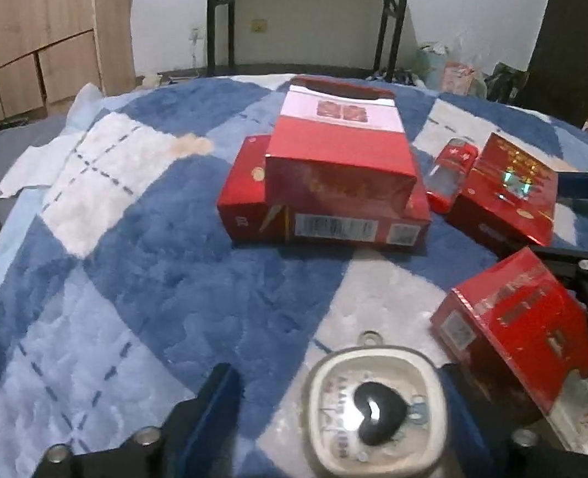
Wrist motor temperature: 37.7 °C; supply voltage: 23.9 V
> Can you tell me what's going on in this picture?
Several red boxes and a small pale item with a loop sit on a blue and white diamond-patterned fabric, with dark gripper parts showing at the bottom edge.
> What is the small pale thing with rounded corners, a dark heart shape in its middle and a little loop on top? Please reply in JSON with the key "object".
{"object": "a small pale charm or case with a loop and a dark heart on its face"}
> Need depth of the blue-and-white checked plush rug at pixel (128, 294) from the camera.
Estimated at 132 mm.
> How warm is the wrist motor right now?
37.7 °C
